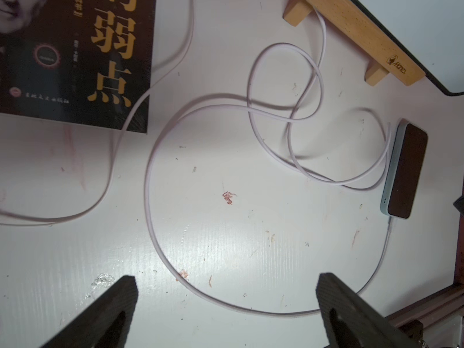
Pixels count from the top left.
How much further along its pointing direction must the tool tip go to reach the level of the phone? Answer in centimetres.
23.3 cm
If I wanted my jaws lined up with the phone, how far would I slide sideways? Answer in centimetres.
Right: 30.3 cm
